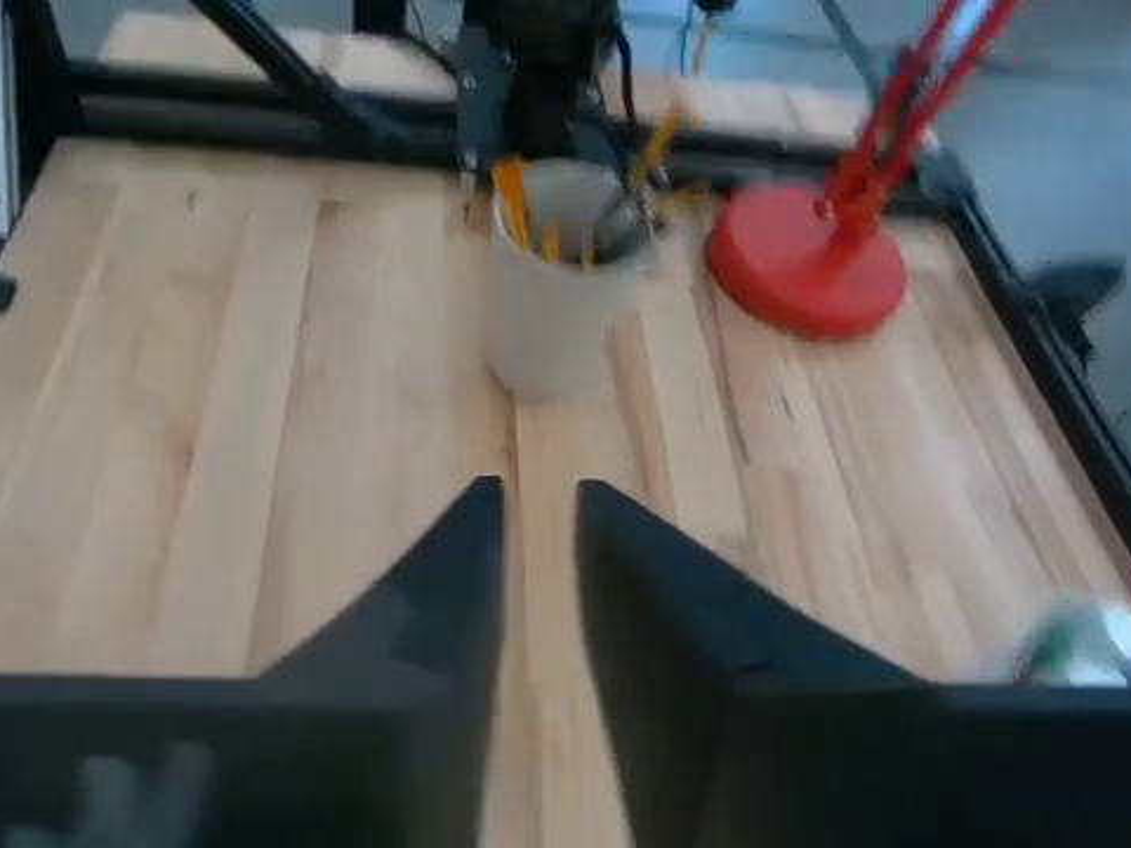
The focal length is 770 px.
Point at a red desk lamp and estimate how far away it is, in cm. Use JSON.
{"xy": [802, 255], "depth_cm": 55.4}
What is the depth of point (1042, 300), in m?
0.570
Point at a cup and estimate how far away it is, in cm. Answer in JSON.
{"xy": [557, 307], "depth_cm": 39.6}
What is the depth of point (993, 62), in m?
2.694
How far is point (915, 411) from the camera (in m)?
0.518
